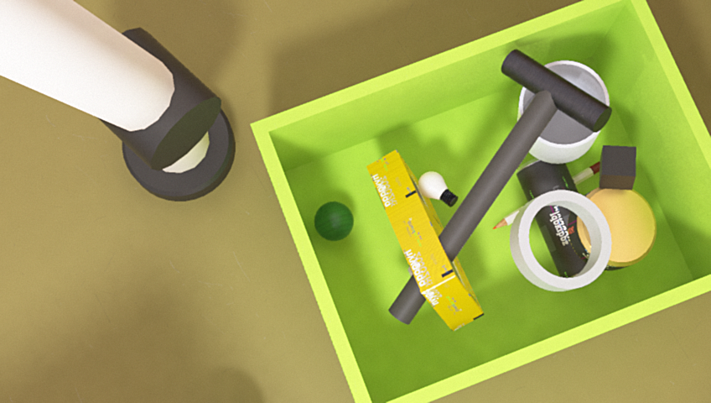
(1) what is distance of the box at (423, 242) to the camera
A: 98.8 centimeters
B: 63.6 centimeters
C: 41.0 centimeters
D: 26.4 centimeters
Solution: A
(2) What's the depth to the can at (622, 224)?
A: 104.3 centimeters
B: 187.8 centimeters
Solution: A
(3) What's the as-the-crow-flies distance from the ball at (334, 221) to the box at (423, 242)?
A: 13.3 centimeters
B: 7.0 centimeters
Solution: A
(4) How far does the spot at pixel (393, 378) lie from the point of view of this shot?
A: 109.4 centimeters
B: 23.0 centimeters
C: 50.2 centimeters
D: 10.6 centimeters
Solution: A
